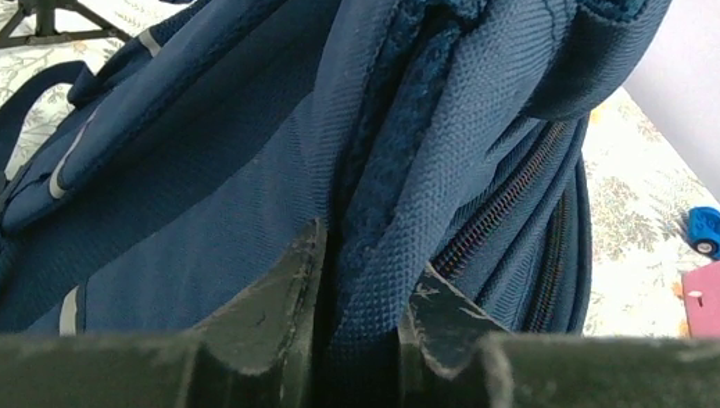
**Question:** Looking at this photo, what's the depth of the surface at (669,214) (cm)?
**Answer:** ~75.3 centimeters

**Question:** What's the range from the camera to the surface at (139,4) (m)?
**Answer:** ~0.572 meters

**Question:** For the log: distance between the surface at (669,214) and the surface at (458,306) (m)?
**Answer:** ~0.763 meters

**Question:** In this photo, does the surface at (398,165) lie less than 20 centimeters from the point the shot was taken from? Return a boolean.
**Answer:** true

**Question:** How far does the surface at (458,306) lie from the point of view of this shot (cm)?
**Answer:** ~9.2 centimeters

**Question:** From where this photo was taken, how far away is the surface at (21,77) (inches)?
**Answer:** ~19.1 inches

